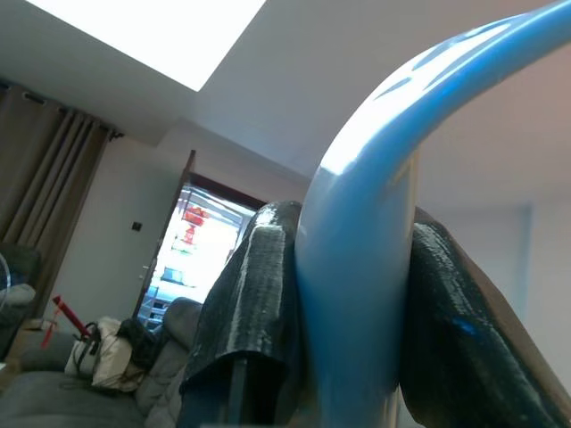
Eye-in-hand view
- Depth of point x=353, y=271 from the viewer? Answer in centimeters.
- ~6.1 cm
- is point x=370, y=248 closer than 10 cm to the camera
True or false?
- true
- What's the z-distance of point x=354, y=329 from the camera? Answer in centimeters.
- ~6.3 cm
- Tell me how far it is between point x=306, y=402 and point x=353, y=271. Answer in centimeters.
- ~2.7 cm
